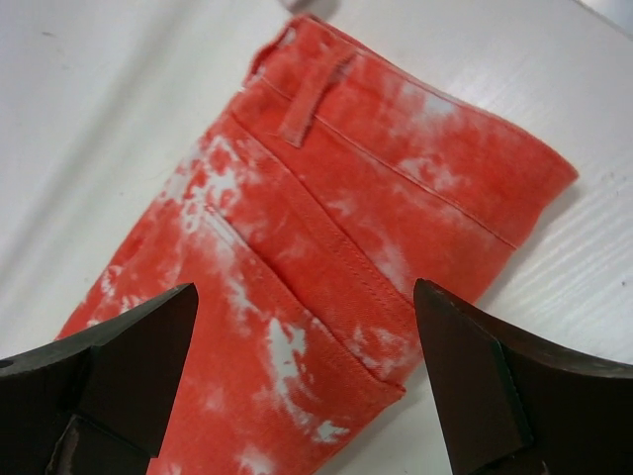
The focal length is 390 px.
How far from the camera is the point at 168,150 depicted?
296 millimetres

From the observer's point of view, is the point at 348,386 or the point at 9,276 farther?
the point at 9,276

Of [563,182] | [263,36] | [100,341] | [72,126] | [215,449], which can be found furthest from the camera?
[72,126]

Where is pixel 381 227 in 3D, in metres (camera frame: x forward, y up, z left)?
(0.190, 0.006, -0.030)

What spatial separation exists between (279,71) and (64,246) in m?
0.27

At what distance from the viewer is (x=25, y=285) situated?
0.39m

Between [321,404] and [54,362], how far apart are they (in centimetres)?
14.2

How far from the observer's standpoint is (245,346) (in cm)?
21.3

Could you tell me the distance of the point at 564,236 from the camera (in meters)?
0.17

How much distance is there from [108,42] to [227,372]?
30.3 centimetres

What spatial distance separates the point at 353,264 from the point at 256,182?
0.240ft

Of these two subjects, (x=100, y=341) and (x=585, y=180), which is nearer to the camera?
(x=100, y=341)

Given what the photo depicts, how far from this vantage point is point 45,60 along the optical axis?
38.2cm

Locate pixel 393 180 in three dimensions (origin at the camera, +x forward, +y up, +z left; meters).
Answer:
(0.189, 0.029, -0.036)

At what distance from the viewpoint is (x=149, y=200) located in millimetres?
303

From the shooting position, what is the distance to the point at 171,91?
0.30 meters

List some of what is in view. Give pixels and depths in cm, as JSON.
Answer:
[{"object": "waistband", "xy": [425, 148], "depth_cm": 18.5}]

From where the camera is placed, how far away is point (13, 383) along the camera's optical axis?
2.43 inches
